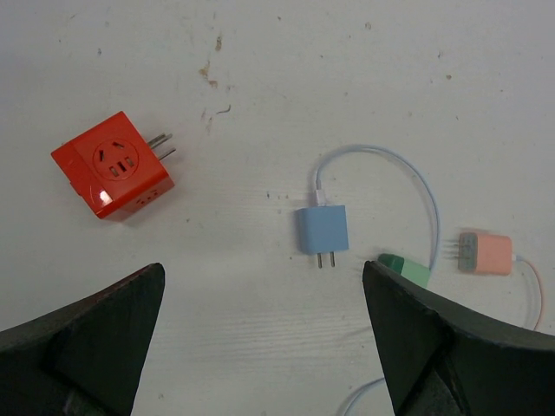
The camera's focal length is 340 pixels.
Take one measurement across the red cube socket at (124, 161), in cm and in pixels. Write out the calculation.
Real span ~ 8.5 cm
Opposite edges: (77, 192), (166, 135)
Apparent span = sqrt((166 - 77)**2 + (192 - 135)**2) = 106 px
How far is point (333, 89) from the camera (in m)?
0.346
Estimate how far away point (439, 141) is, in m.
0.367
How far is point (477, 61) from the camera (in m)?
0.387
